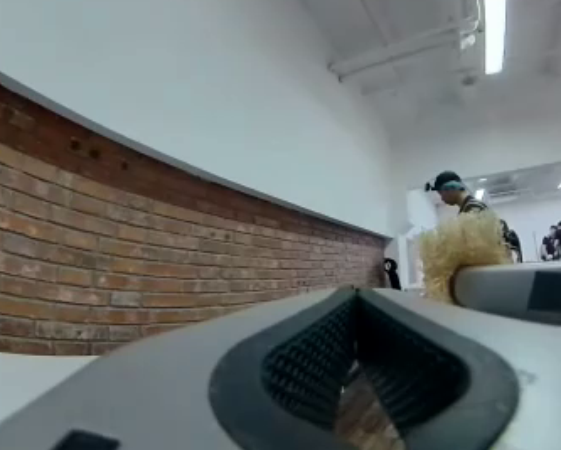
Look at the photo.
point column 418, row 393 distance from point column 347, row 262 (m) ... 2.4
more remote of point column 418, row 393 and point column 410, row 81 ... point column 410, row 81
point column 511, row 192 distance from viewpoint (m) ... 3.2
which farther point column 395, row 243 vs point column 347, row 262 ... point column 395, row 243
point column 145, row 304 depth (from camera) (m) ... 1.0
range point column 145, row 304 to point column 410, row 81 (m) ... 3.1
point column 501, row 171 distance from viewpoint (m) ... 2.5
